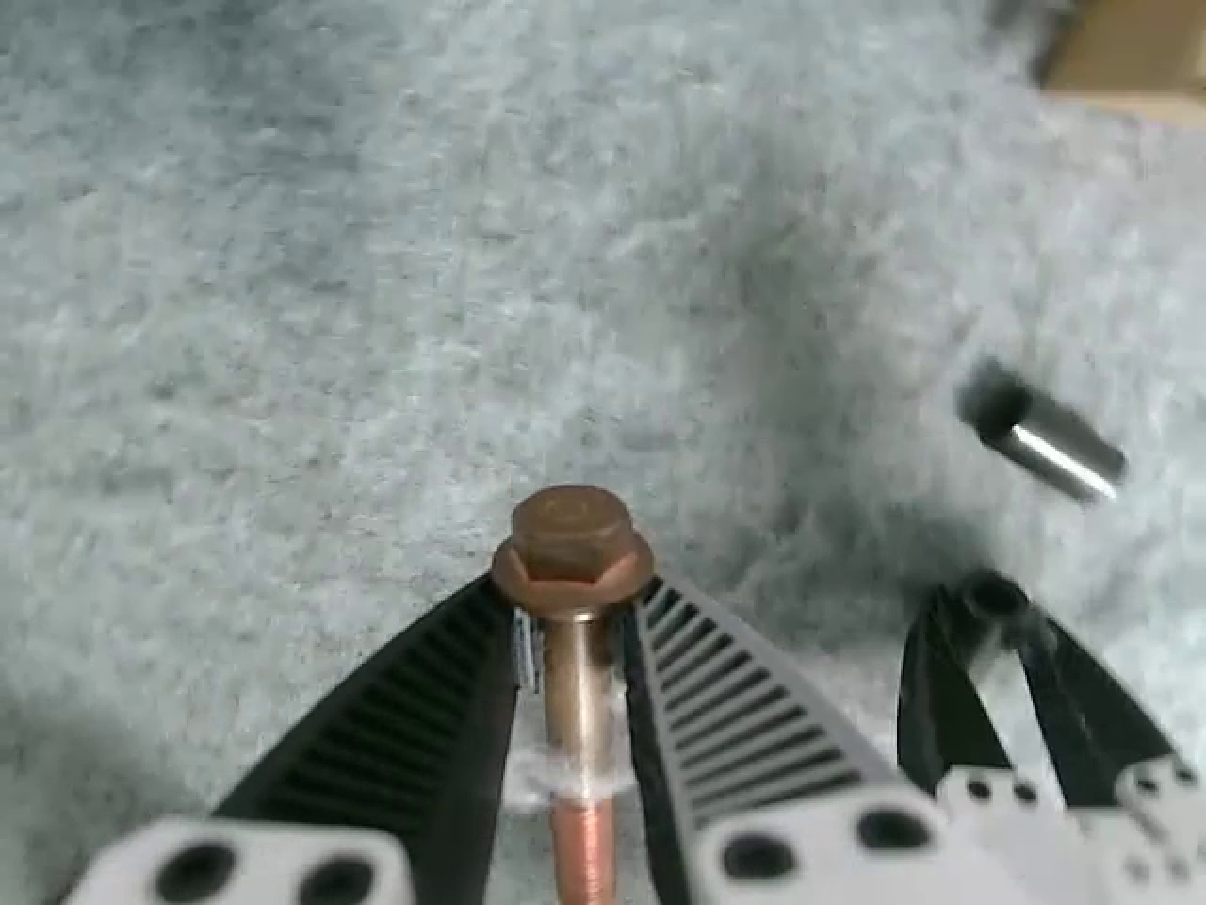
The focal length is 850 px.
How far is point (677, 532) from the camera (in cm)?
23.4
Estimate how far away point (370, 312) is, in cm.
21.4
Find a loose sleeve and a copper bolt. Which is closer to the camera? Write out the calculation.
Loose sleeve: at (1043, 445), depth ≈ 21.7 cm
Copper bolt: at (573, 553), depth ≈ 11.2 cm
Comparison: 11.2 < 21.7
Closer: copper bolt
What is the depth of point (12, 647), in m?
0.237
